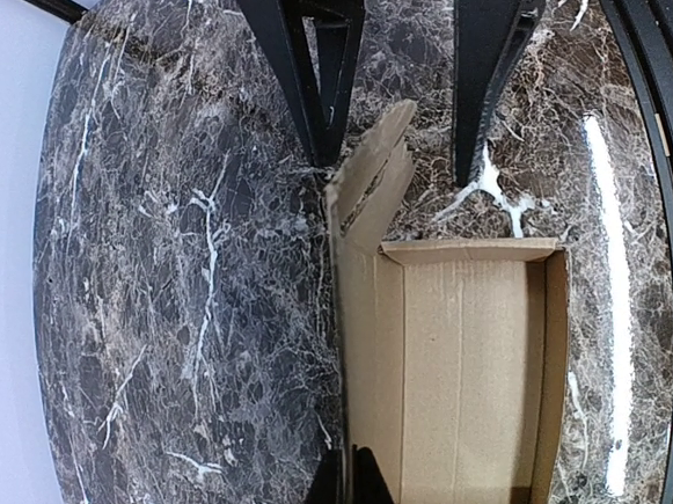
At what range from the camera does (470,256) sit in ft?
0.725

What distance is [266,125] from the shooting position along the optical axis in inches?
11.94

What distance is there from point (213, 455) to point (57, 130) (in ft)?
1.616

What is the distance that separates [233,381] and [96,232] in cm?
24.3

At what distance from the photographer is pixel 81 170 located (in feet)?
1.367

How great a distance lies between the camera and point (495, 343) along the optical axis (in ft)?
0.722

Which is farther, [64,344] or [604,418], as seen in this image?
[64,344]

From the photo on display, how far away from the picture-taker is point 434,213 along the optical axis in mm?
245

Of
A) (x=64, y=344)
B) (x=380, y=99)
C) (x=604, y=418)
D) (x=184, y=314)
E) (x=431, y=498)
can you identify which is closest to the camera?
(x=604, y=418)

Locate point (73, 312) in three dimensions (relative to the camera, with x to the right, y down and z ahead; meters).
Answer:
(-0.316, 0.072, 0.402)

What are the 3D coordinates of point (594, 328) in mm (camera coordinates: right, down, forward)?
(153, 45, 199)

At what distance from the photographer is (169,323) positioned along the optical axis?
1.084ft

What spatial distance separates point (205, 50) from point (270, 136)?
14.0 cm

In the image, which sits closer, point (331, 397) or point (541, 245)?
point (541, 245)

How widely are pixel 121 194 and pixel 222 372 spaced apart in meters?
0.221

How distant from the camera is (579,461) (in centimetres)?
19.3

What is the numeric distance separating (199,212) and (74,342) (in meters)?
0.256

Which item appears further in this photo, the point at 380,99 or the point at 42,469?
the point at 42,469

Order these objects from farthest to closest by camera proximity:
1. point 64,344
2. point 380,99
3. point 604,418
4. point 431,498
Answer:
point 64,344 > point 380,99 > point 431,498 > point 604,418

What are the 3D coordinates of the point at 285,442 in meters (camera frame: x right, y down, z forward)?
(-0.039, 0.144, 0.276)

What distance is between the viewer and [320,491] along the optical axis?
7.0 centimetres

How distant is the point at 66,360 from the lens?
40.8 centimetres

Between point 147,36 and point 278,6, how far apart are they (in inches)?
15.70
